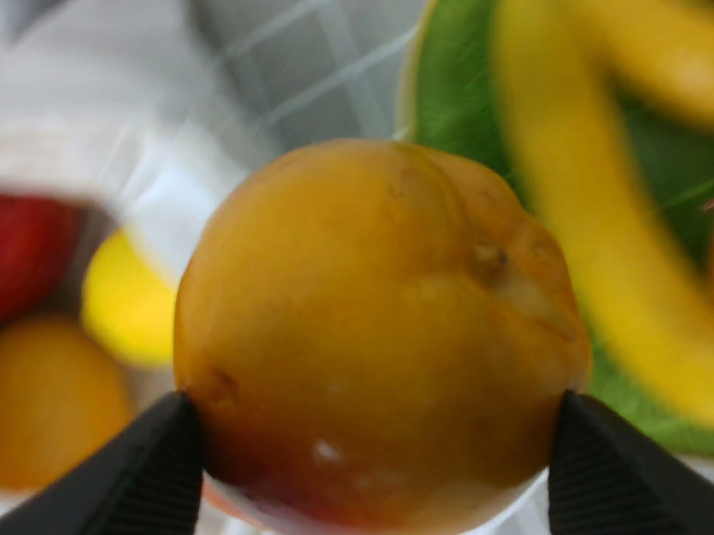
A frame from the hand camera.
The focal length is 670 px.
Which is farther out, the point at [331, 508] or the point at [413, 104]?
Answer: point at [413, 104]
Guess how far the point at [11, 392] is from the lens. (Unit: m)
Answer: 0.281
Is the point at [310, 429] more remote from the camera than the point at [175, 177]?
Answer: No.
